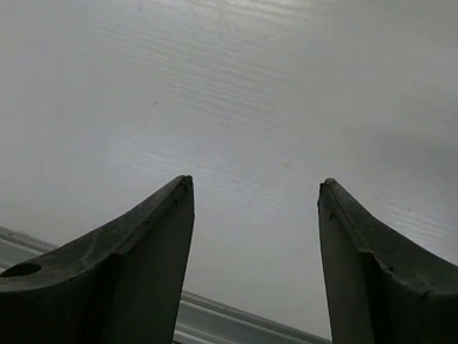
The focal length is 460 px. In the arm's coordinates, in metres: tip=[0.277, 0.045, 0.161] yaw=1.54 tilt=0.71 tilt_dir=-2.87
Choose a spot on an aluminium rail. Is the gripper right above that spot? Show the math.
Aluminium rail: at (238, 325)
Spot straight below the gripper: (323, 114)
Offset right in the picture: about -0.060 m
Offset up in the picture: about -0.161 m
Picture right, in the arm's axes = (cos(yaw), sin(yaw)) = (cos(1.54), sin(1.54)) = (0.031, 1.000)
Picture up, in the arm's axes = (-sin(yaw), cos(yaw)) = (-1.000, 0.031)
Move = offset right * picture right + offset up * picture up = -0.060 * (0.031, 1.000) + (-0.161) * (-1.000, 0.031) = (0.159, -0.065) m
Target = tip + move = (0.277, 0.045) + (0.159, -0.065) = (0.436, -0.020) m
Length of the move = sqrt(0.159^2 + (-0.065)^2) = 0.172 m
Lined up (within 0.02 m)? 0.172 >= 0.02, so no
